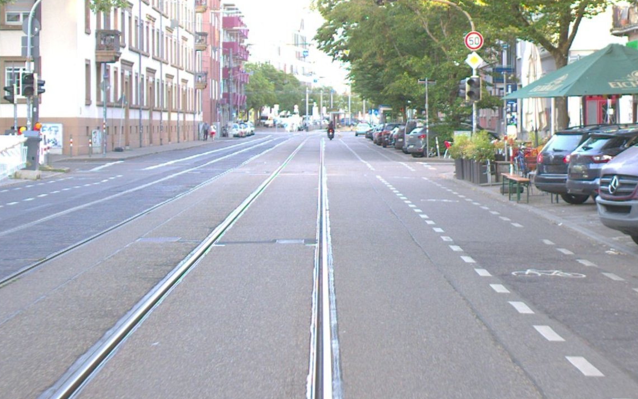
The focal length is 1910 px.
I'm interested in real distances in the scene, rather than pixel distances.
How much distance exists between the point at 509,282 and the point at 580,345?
5399 mm

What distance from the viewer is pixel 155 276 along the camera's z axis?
19.0 m

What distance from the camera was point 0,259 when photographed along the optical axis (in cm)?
2131

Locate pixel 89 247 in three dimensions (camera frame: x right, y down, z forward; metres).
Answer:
(-2.84, 0.59, 23.69)

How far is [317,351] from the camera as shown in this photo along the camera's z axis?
1274 centimetres

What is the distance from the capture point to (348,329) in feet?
46.1

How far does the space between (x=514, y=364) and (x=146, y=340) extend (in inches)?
105

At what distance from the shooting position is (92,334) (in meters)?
13.8

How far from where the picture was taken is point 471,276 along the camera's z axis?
64.7 ft

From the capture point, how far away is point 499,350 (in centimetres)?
1313

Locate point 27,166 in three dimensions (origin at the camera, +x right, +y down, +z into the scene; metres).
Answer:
(-8.43, -0.96, 55.29)

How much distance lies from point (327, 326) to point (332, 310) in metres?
1.44

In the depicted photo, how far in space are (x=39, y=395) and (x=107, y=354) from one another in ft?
6.32

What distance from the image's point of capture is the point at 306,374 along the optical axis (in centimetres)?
1166

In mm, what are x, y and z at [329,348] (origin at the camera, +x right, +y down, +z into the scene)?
(67, 1005, 13011)

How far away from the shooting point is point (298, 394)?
1078 cm
